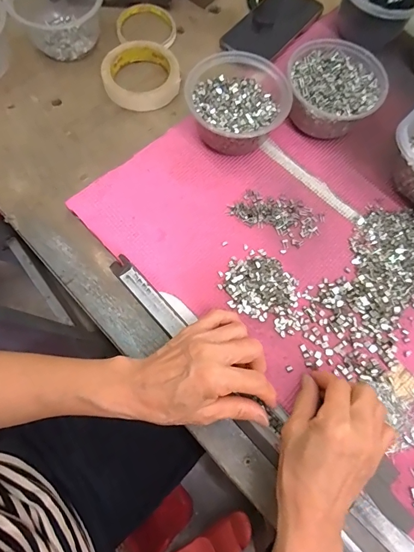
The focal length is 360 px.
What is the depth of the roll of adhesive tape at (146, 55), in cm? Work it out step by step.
Edges: (101, 76), (180, 76)
Real span ≈ 10.4 cm
Apparent span = 180 - 101 = 79 px
Depth = focal length * real span / apparent span = 360 * 10.4 / 79 = 47.4 cm
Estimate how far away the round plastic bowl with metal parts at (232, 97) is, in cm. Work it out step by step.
Edges: (184, 98), (292, 98)
Real span ≈ 12.7 cm
Apparent span = 292 - 184 = 108 px
Depth = focal length * real span / apparent span = 360 * 12.7 / 108 = 42.3 cm
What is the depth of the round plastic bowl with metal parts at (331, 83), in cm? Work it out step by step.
Edges: (288, 80), (388, 80)
Real span ≈ 12.2 cm
Apparent span = 388 - 288 = 100 px
Depth = focal length * real span / apparent span = 360 * 12.2 / 100 = 43.9 cm
